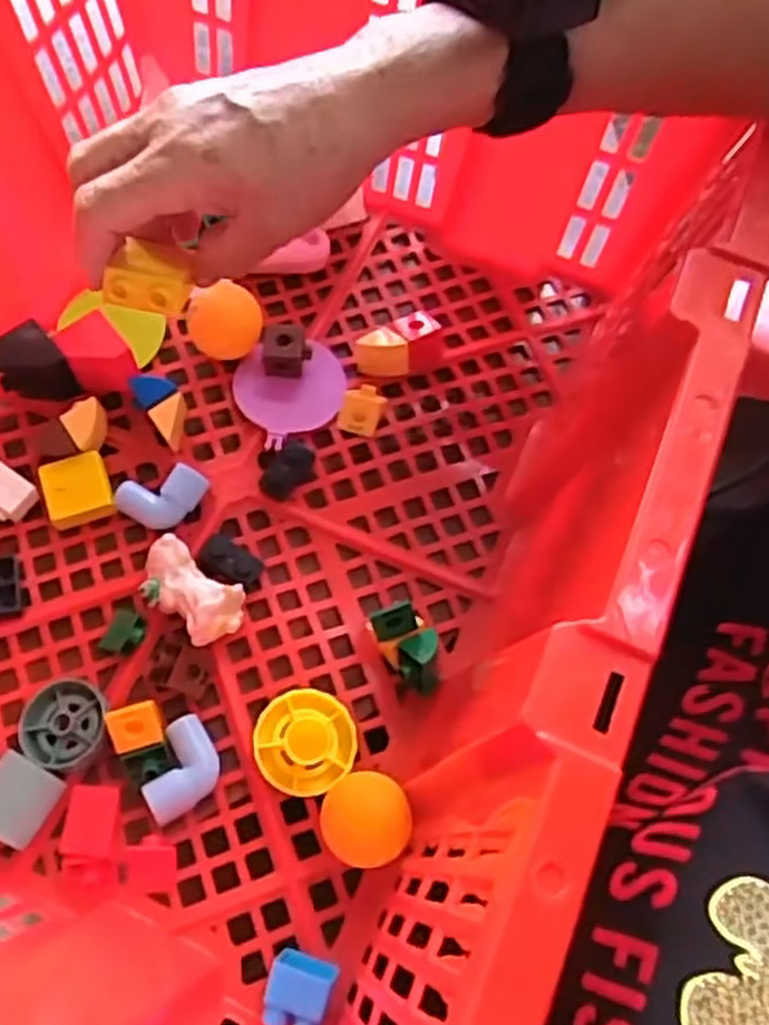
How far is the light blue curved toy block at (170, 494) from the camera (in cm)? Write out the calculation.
Edges: (118, 511), (208, 480)
Physical size ≈ 4.7 cm
Size in the image = √((208 − 118)² + (511 − 480)²) = 95 px
Focal length ≈ 860 px
Distance = focal length × physical size / size in the image = 860 × 4.7 / 95 = 42.5 cm
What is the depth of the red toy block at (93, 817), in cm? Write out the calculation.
Edges: (87, 784), (87, 860)
Physical size ≈ 3.2 cm
Size in the image = 860 − 784 = 76 px
Distance = focal length × physical size / size in the image = 860 × 3.2 / 76 = 36.2 cm
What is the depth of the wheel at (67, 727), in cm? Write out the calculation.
Edges: (61, 678), (61, 776)
Physical size ≈ 4.4 cm
Size in the image = 776 − 678 = 98 px
Distance = focal length × physical size / size in the image = 860 × 4.4 / 98 = 38.6 cm
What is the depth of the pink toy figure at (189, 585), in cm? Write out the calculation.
Edges: (147, 553), (241, 625)
Physical size ≈ 5.4 cm
Size in the image = √((241 − 147)² + (625 − 553)²) = 118 px
Distance = focal length × physical size / size in the image = 860 × 5.4 / 118 = 39.4 cm
